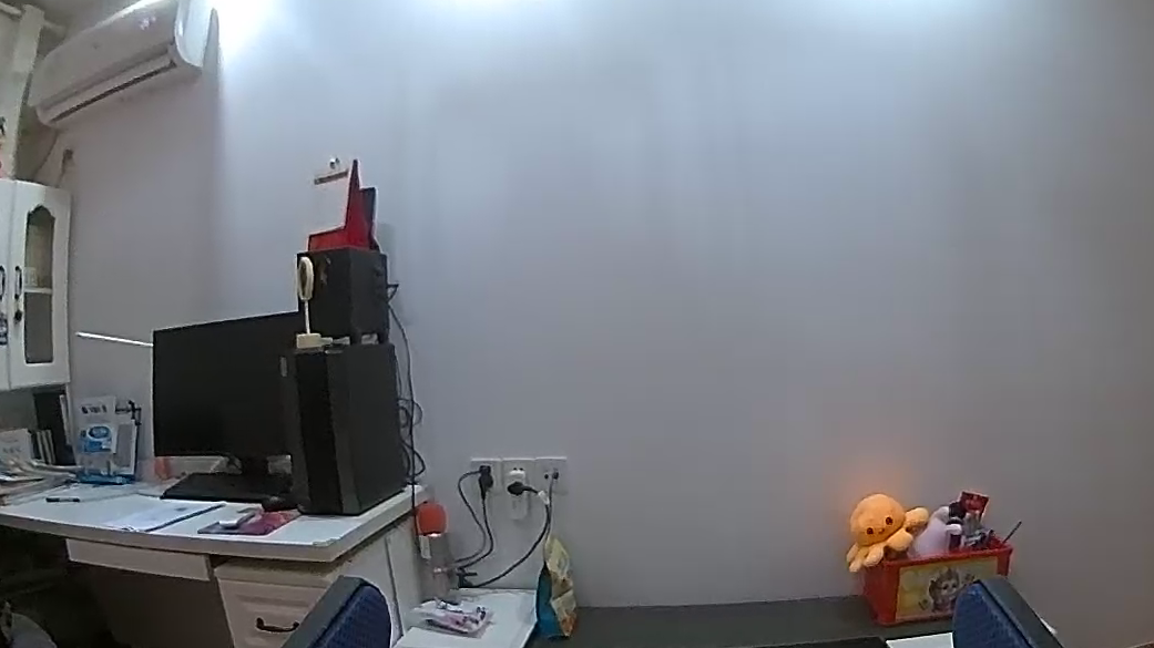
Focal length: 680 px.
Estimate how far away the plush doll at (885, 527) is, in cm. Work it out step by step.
Actual span ~ 15.2 cm
Edges: (873, 565), (895, 499)
Span in pixels = sqrt((895 - 873)**2 + (565 - 499)**2) = 70 px
Distance = focal length * actual span / span in pixels = 680 * 15.2 / 70 = 147.7 cm
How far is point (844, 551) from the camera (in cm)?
160.1
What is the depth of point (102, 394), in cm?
166.8
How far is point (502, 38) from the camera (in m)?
1.567
